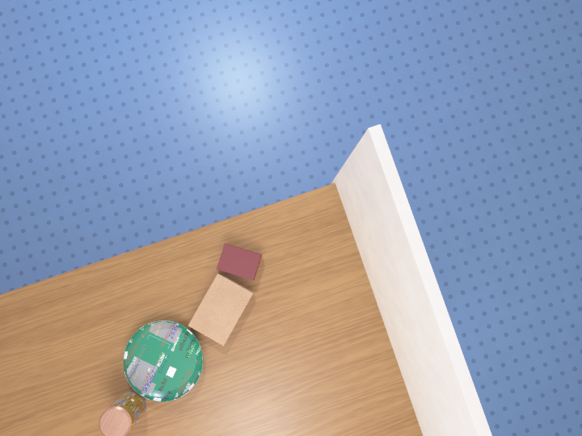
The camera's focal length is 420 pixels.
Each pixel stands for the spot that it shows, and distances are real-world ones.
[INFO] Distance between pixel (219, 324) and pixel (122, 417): 11.6 in
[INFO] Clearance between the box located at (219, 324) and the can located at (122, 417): 8.3 in
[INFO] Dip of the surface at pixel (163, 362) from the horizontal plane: 0 deg
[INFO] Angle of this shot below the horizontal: 86 deg
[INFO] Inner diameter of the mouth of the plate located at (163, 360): 7.8 in
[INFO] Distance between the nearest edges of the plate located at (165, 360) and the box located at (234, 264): 6.5 in
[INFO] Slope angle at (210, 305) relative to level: 0 deg
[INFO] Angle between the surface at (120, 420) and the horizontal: 0 deg
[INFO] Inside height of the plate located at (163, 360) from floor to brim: 0.7 in
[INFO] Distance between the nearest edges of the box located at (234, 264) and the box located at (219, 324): 0.4 in
